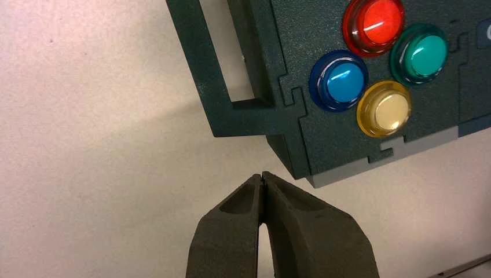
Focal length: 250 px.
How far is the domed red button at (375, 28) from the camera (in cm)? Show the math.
Real size: about 3.1 cm
Endpoints: (343, 28), (402, 28)
Size in the image = 402 - 343 = 59 px
Distance from the camera = focal length * real size / size in the image = 250 * 3.1 / 59 = 13.1 cm
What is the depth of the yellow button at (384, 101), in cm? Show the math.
Real size: about 3.2 cm
Endpoints: (384, 81), (384, 136)
Size in the image = 136 - 81 = 55 px
Distance from the camera = focal length * real size / size in the image = 250 * 3.2 / 55 = 14.5 cm
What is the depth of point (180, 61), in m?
0.200
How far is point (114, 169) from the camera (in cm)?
21.9
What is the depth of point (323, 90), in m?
0.133
